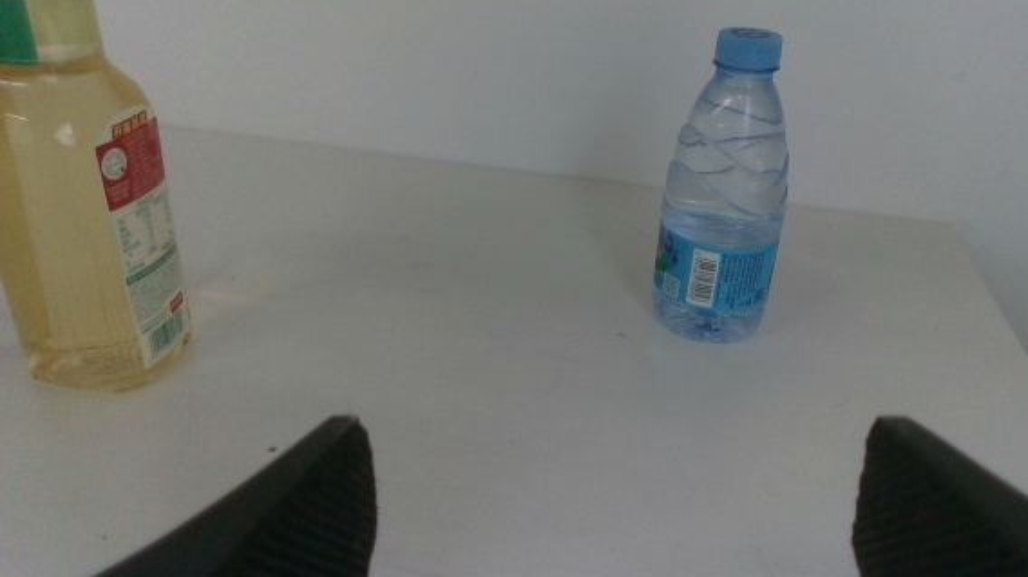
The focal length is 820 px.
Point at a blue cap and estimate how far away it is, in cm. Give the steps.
Pixel: (746, 46)
Edges: (718, 45), (780, 53)
Size in pixels = √((780 − 718)² + (53 − 45)²) = 63 px
Real size ≈ 2.9 cm
Depth = focal length × real size ÷ size in pixels = 820 × 2.9 ÷ 63 = 37.7 cm
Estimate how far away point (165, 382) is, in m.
0.397
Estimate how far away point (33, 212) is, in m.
0.335
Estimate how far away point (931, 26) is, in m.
0.571
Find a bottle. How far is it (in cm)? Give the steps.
Pixel: (726, 190)
Edges: (705, 340), (749, 27)
Size in pixels = √((749 − 705)² + (340 − 27)²) = 316 px
Real size ≈ 17.2 cm
Depth = focal length × real size ÷ size in pixels = 820 × 17.2 ÷ 316 = 44.6 cm
